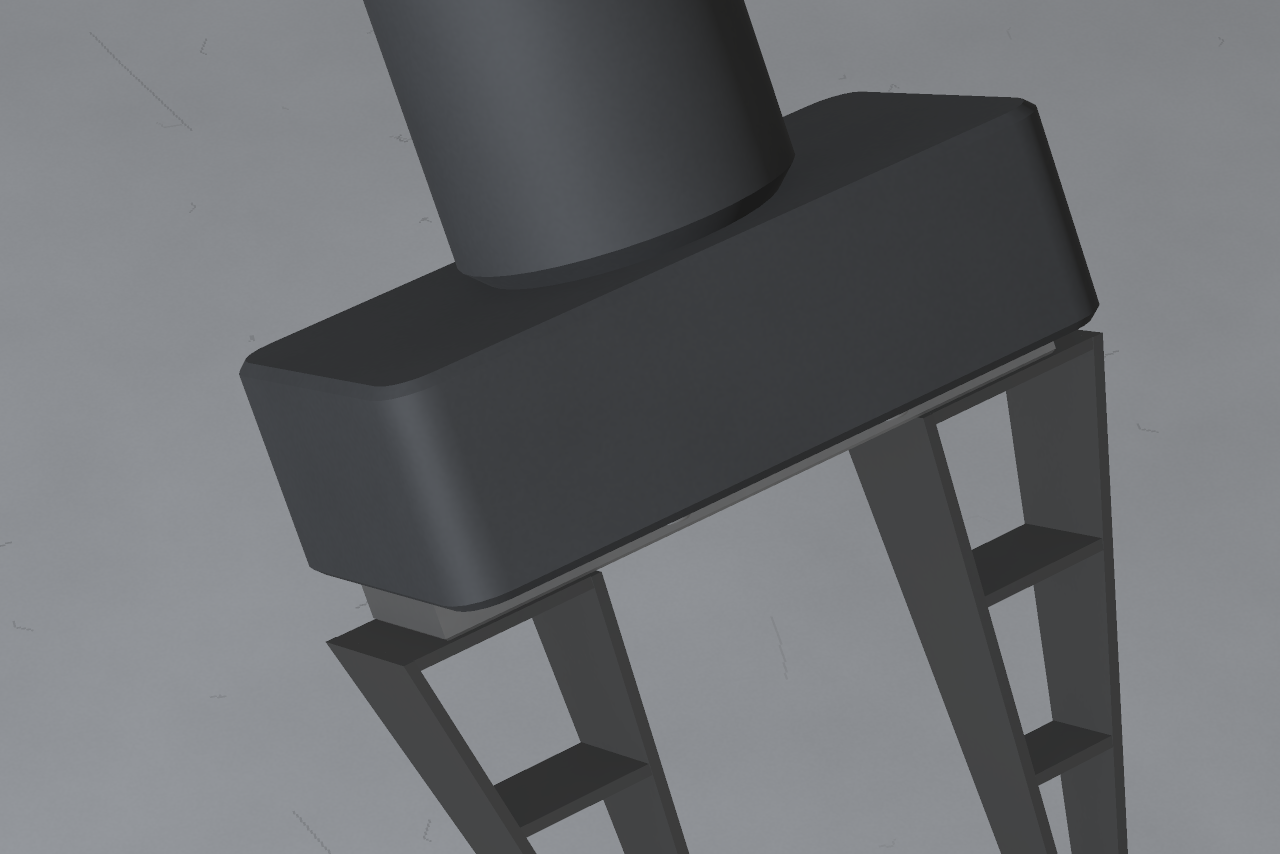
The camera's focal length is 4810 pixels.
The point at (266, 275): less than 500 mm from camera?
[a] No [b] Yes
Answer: a
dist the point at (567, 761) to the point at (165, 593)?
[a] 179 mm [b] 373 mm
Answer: b
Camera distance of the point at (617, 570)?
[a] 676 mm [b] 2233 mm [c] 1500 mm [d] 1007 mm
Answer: d
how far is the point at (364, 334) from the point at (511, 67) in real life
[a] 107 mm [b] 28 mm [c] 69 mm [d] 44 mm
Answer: d
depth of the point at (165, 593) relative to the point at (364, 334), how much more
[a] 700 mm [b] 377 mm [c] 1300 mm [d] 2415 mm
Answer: b
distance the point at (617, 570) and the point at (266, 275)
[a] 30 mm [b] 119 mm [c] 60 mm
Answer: b
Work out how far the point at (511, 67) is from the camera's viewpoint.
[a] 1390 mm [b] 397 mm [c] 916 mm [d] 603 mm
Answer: d
